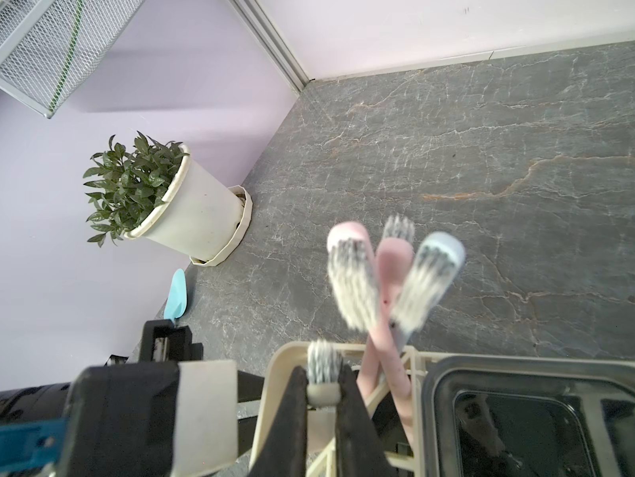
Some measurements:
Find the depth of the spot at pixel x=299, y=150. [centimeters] About 49.8 centimeters
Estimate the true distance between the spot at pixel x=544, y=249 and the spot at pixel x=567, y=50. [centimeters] About 21.5 centimeters
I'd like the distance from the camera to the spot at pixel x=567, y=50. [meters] About 0.272 meters
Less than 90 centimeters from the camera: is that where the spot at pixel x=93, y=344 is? Yes
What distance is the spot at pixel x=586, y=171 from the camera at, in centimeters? About 21.8 centimeters
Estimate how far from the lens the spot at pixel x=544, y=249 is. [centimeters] About 21.3 centimeters
